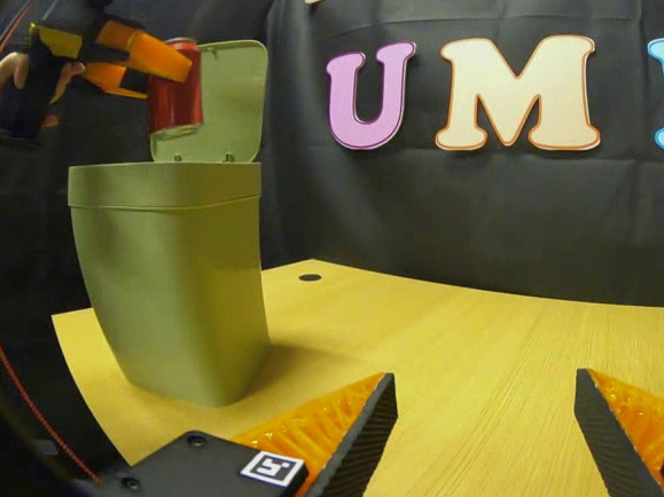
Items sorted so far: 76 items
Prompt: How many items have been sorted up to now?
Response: 76 items

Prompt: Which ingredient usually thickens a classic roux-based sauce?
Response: Flour, cooked with fat

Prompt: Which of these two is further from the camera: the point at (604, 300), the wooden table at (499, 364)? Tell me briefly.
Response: The point at (604, 300) is farther.

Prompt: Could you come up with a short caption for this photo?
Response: A gripper holds a red can over an open green bin.

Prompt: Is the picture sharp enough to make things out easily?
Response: Yes, the main objects are reasonably clear, though the image is a little soft and grainy.

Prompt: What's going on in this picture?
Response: An orange-fingered gripper at the upper left holds a red can by an open green bin on a wooden table, while another gripper's jaws show in the foreground and large letters hang on a black backdrop.

